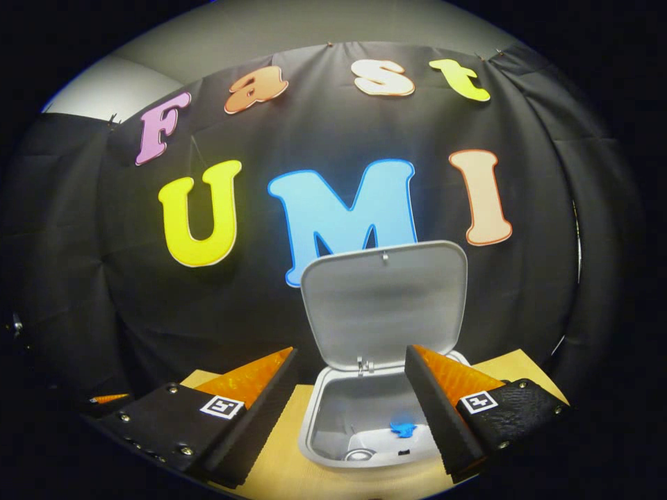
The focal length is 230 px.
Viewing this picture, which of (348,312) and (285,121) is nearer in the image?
(348,312)

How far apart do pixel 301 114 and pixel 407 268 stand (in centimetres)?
51.7

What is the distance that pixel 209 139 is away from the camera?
0.479 meters

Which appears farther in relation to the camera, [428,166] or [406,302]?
[428,166]

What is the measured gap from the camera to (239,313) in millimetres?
525

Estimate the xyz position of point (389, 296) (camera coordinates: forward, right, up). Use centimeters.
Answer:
(24.2, 6.3, -6.1)

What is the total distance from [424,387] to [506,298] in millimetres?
564

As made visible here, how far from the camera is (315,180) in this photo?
48.2cm

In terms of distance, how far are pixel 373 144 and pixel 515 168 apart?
0.425m

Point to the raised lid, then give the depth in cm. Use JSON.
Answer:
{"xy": [385, 305], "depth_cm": 24.5}

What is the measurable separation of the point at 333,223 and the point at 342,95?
1.352ft

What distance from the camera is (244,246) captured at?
0.506 metres

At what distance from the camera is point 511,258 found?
1.494 feet

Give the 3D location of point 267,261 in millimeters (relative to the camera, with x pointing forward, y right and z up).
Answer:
(506, -157, -30)

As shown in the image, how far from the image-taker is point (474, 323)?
475 millimetres

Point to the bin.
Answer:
(322, 444)

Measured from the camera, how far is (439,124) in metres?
0.450

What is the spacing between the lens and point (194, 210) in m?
0.487

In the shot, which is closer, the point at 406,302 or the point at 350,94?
the point at 406,302

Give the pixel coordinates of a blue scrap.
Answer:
(404,429)
